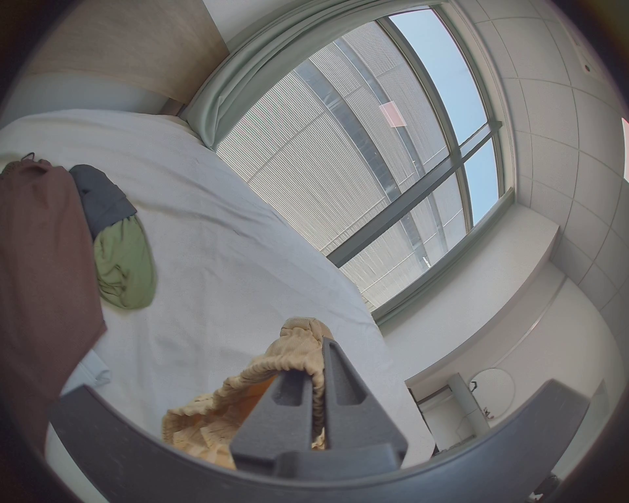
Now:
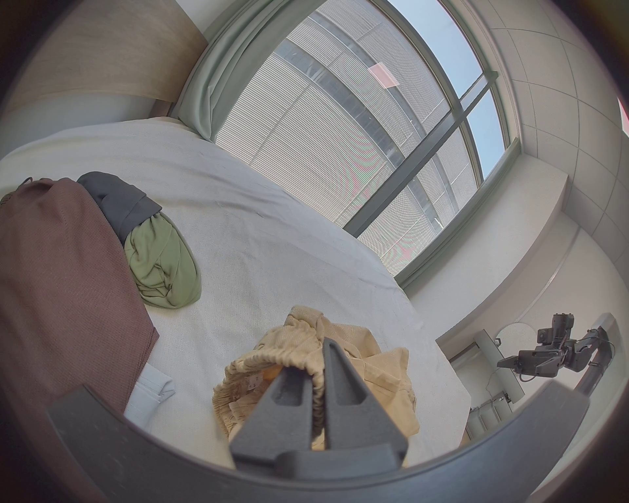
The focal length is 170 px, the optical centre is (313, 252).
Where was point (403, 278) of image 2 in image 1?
[381, 314]
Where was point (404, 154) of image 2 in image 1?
[401, 191]
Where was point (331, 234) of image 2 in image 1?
[310, 261]
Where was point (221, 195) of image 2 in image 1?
[202, 207]
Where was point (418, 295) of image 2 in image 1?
[395, 332]
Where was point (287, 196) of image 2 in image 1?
[274, 217]
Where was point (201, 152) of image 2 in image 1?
[197, 160]
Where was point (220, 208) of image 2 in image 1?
[197, 220]
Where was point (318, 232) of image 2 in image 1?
[297, 257]
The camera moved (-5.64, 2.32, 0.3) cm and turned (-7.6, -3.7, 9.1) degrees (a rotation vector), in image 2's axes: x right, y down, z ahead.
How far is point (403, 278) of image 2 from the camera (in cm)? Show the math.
Match in image 1: (381, 314)
Lens distortion: too large to triangulate
Estimated depth ~ 187.0 cm
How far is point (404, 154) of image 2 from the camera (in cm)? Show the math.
Match in image 1: (401, 191)
Lens distortion: too large to triangulate
Estimated depth ~ 125.7 cm
